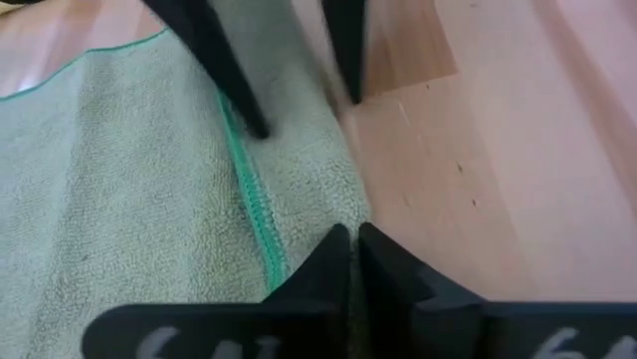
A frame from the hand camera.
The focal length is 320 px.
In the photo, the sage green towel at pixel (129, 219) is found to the left of the gripper.
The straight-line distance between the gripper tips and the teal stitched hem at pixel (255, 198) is 1.5 inches.
